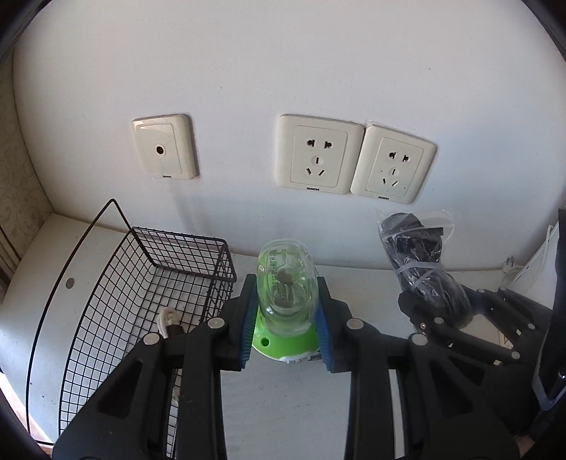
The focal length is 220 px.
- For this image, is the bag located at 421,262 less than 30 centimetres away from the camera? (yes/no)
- Yes.
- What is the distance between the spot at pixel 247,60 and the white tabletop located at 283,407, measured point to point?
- Around 36.2 centimetres.
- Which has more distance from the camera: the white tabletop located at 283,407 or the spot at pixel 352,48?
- The white tabletop located at 283,407.
